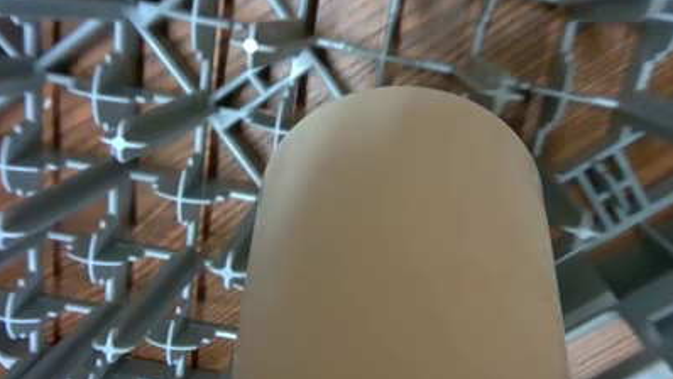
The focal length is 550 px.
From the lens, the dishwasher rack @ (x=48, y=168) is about 25.6cm away.
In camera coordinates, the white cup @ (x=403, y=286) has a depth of 8.3cm.
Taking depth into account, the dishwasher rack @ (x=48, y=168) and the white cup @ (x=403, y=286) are 22.2cm apart.
